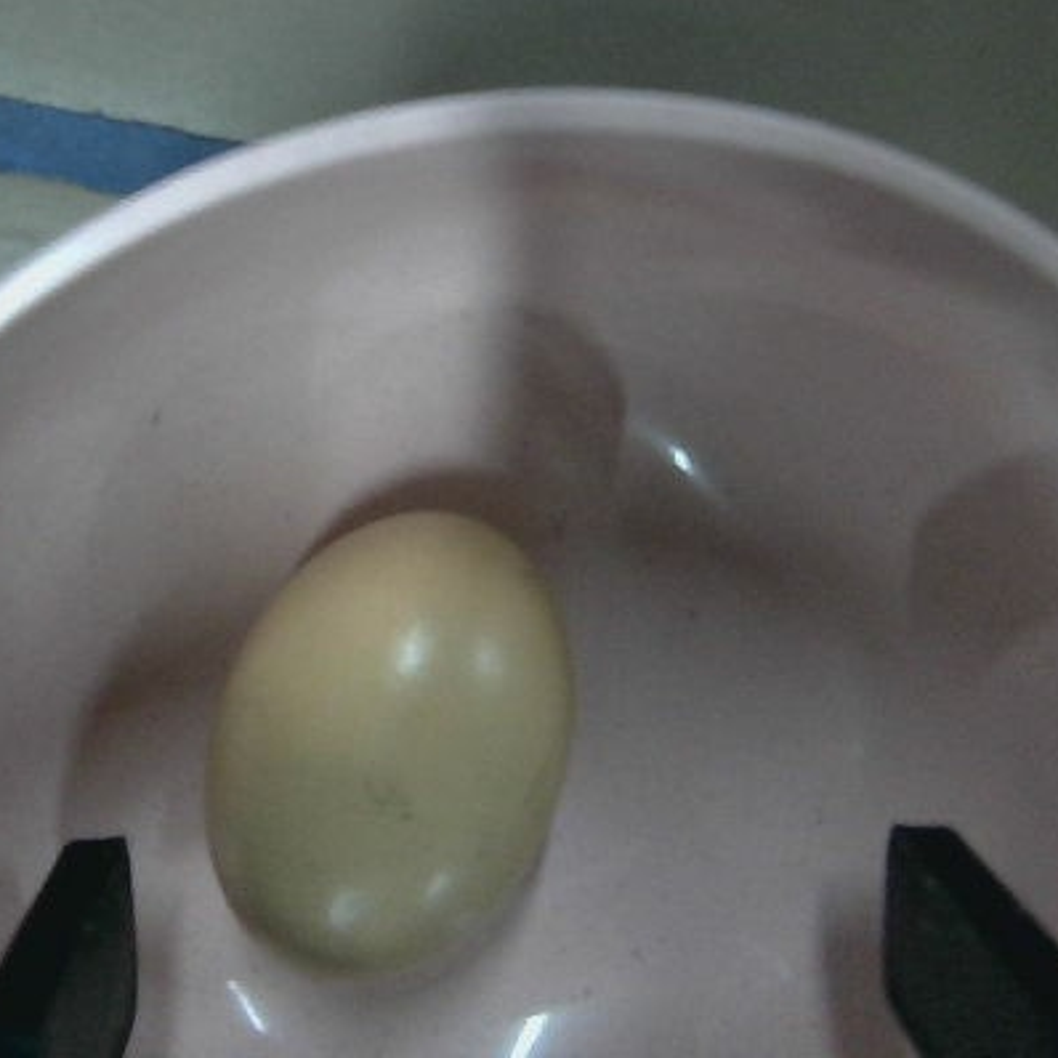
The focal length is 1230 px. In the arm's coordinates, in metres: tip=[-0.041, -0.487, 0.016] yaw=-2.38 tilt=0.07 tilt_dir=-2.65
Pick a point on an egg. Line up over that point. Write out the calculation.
Egg: at (392, 732)
Going straight down, the gripper lands at: (478, 797)
Gap right in the picture: about -0.015 m
Gap up in the picture: about 0.028 m
Picture right, in the arm's axes = (cos(yaw), sin(yaw)) = (cos(-2.38), sin(-2.38)) = (-0.724, -0.690)
Picture up, in the arm's axes = (-sin(yaw), cos(yaw)) = (0.690, -0.724)
Move = gap right * picture right + gap up * picture up = -0.015 * (-0.724, -0.690) + 0.028 * (0.690, -0.724) = (0.030, -0.010) m
New position = tip + move = (-0.041, -0.487) + (0.030, -0.010) = (-0.011, -0.497) m
Distance to move = sqrt(0.030^2 + (-0.010)^2) = 0.032 m
Lined up to begin with (within 0.02 m)? 0.032 >= 0.02, so no
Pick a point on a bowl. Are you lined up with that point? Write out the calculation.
Bowl: at (878, 498)
Going straight down, the gripper lands at: (478, 797)
Gap right in the picture: about 0.043 m
Gap up in the picture: about 0.050 m
Picture right, in the arm's axes = (cos(yaw), sin(yaw)) = (cos(-2.38), sin(-2.38)) = (-0.724, -0.690)
Picture up, in the arm's axes = (-sin(yaw), cos(yaw)) = (0.690, -0.724)
Move = gap right * picture right + gap up * picture up = 0.043 * (-0.724, -0.690) + 0.050 * (0.690, -0.724) = (0.003, -0.066) m
New position = tip + move = (-0.041, -0.487) + (0.003, -0.066) = (-0.038, -0.553) m
Distance to move = sqrt(0.003^2 + (-0.066)^2) = 0.066 m
Lined up (within 0.02 m)? 0.066 >= 0.02, so no
